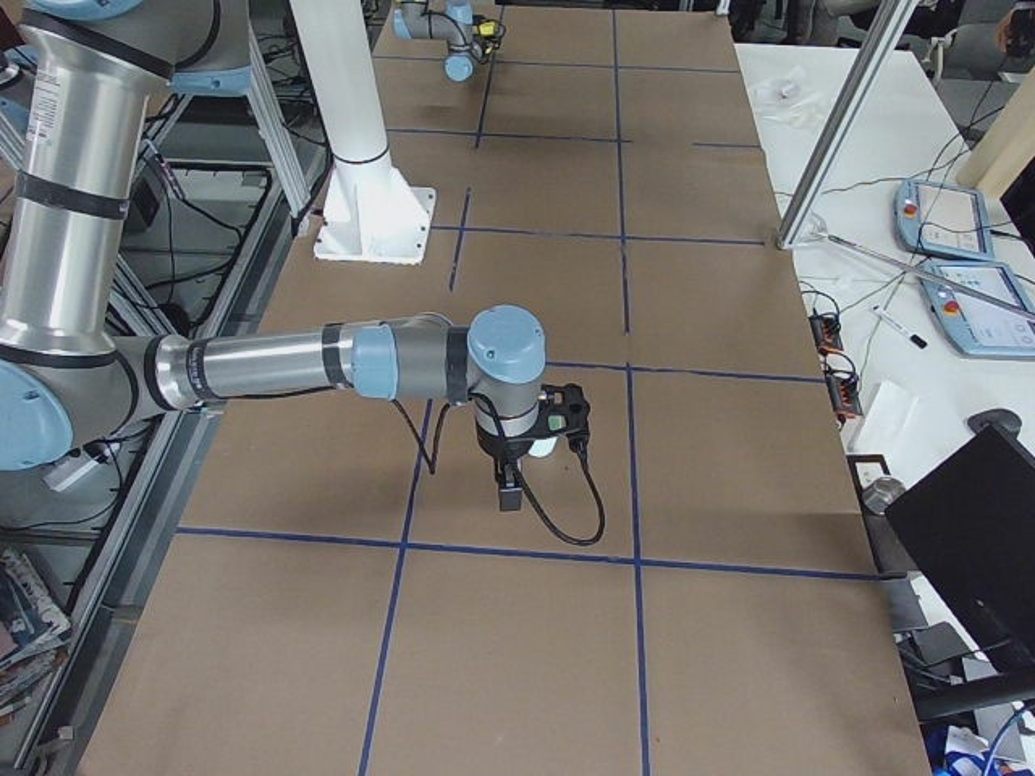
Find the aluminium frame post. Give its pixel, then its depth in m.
(888, 28), 1.014 m
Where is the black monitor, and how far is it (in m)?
(972, 522), 0.822 m
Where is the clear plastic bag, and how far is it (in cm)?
(785, 99), 196.2 cm
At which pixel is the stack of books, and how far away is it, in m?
(33, 626), 1.525 m
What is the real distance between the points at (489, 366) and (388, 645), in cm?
58.7
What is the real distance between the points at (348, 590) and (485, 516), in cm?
25.7
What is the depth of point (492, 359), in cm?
56.7
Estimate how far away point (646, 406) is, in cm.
118.7
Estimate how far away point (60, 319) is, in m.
0.578
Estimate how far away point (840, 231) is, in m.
1.637
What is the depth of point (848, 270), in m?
1.553
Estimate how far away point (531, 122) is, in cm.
176.6
